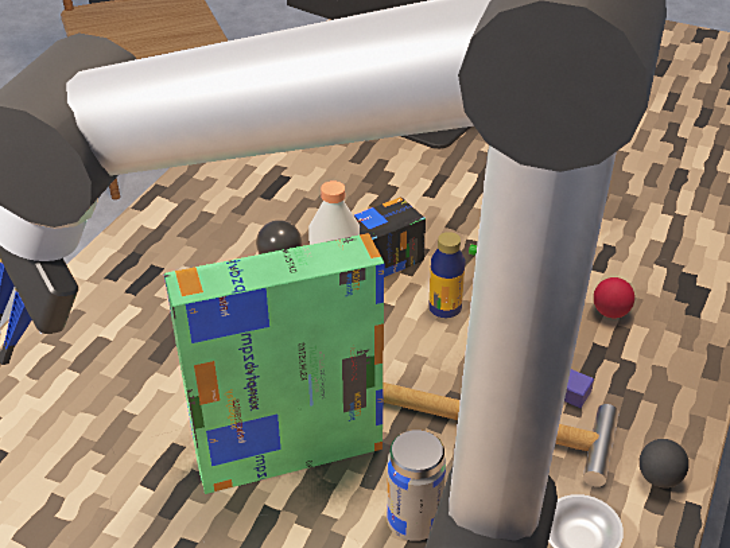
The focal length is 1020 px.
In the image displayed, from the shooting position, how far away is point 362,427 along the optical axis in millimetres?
1191

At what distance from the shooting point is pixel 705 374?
4.323ft

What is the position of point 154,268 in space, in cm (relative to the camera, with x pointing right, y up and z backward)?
(-30.5, 0.8, -148.9)

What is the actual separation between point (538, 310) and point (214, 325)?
0.43 metres

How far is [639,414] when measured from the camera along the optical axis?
126.7 centimetres

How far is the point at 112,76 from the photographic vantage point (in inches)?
29.04

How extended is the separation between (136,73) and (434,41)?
0.24 m

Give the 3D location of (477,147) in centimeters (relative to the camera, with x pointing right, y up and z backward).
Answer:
(19.2, 21.6, -172.8)

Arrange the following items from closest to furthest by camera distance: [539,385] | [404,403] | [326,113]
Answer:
1. [326,113]
2. [539,385]
3. [404,403]

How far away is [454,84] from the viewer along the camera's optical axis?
0.60 m

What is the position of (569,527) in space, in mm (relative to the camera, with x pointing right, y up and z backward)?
(229, -285, -1135)

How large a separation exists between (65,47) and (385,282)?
73.9cm

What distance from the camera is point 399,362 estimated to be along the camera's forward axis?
4.394ft

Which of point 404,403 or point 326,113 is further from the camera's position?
point 404,403

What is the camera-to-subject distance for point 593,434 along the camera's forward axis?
121.0 cm

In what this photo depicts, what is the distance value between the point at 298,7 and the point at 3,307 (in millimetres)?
1036

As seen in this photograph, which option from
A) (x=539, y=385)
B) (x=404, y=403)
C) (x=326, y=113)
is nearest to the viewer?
(x=326, y=113)

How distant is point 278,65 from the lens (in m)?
0.66

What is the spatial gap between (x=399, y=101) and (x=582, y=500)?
0.67 meters

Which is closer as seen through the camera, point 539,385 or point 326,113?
point 326,113

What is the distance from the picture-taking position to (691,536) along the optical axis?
3.699 feet

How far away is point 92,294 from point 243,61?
846 mm
